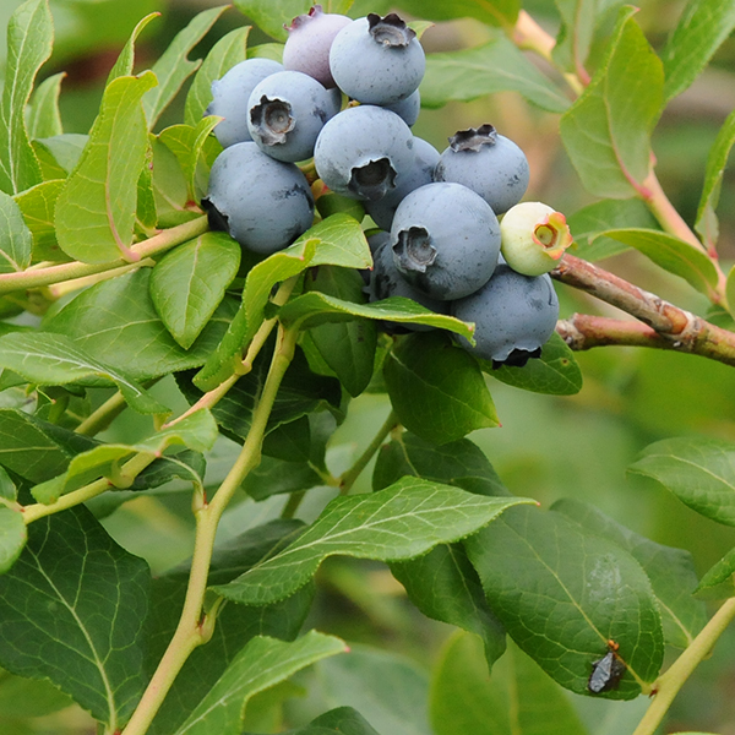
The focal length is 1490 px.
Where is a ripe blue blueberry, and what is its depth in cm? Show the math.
Pixel: (445, 240)
Edges: (428, 184), (462, 297)
Size in the image = √((462 - 428)² + (297 - 184)²) = 118 px
True size ≈ 1.6 cm
Distance from the camera = focal length · true size / size in the image = 1490 · 1.6 / 118 = 20.2 cm
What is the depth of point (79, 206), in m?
0.204
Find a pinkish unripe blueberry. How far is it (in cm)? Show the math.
Pixel: (312, 43)
Edges: (306, 72), (320, 5)
Size in the image = √((320 - 306)² + (72 - 5)²) = 68 px
True size ≈ 1.0 cm
Distance from the camera = focal length · true size / size in the image = 1490 · 1.0 / 68 = 21.9 cm
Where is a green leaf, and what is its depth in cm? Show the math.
Pixel: (370, 534)
Edges: (213, 588), (527, 500)
Size in the image = √((527 - 213)² + (588 - 500)²) = 326 px
True size ≈ 4.5 cm
Distance from the camera = focal length · true size / size in the image = 1490 · 4.5 / 326 = 20.6 cm
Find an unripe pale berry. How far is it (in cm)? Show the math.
Pixel: (533, 238)
Edges: (529, 275), (537, 202)
Size in the image = √((537 - 529)² + (275 - 202)²) = 73 px
True size ≈ 1.0 cm
Distance from the camera = focal length · true size / size in the image = 1490 · 1.0 / 73 = 20.4 cm
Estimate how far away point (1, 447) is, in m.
0.217
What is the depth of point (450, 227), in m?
0.205
